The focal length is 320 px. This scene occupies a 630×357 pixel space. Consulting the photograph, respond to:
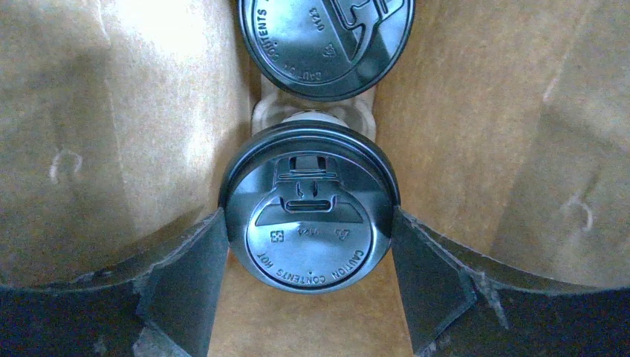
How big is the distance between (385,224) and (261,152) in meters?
0.06

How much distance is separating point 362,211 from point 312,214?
2.1cm

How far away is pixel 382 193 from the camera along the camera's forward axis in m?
0.13

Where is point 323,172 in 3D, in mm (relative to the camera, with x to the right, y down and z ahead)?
(4, -3, 134)

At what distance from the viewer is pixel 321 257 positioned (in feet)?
0.43

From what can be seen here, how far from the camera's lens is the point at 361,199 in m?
0.13

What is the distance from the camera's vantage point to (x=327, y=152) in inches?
5.22

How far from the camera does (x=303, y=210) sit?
13.2cm

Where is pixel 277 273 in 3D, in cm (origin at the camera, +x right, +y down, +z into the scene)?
(-1.4, 3.8, 12.9)

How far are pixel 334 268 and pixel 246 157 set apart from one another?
0.06 m

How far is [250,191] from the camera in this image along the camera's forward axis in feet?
0.43

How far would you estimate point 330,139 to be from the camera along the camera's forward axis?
13.8 cm

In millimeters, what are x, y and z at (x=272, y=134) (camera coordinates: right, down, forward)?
(-18, -19, 137)

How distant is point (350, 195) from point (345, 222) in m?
0.01

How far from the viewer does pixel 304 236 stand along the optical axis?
130mm

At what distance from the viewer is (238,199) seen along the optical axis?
130 mm
